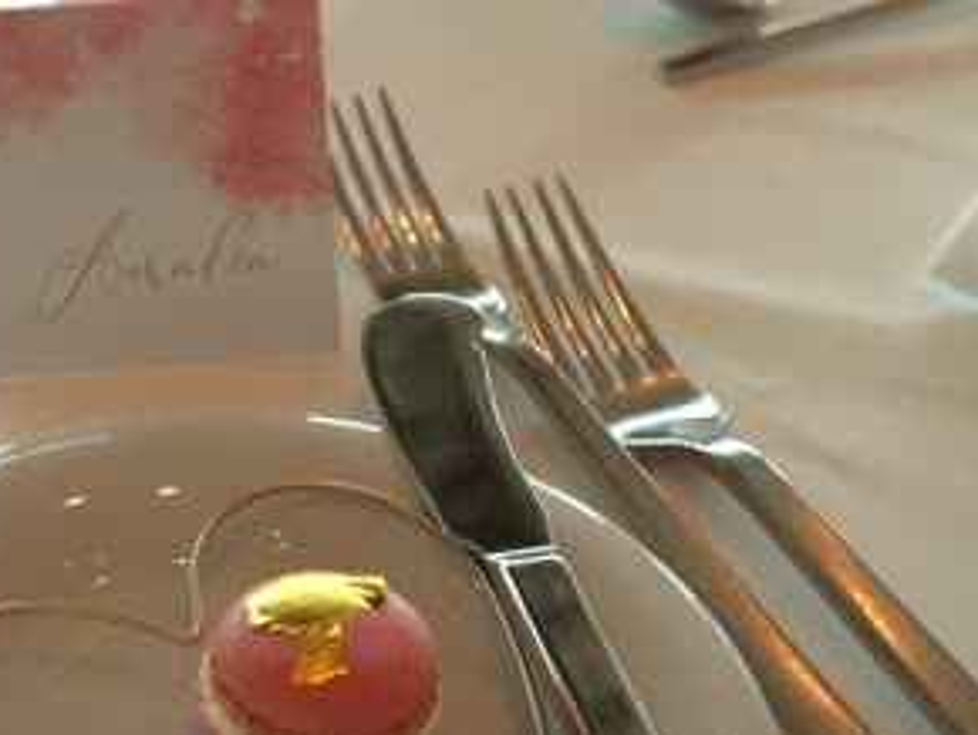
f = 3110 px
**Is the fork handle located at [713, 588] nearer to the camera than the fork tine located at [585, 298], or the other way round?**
The fork handle, it seems.

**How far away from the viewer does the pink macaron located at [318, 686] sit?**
It's about 52.8 cm away.

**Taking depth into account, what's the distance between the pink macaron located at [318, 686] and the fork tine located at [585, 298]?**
Looks like 17.9 cm.

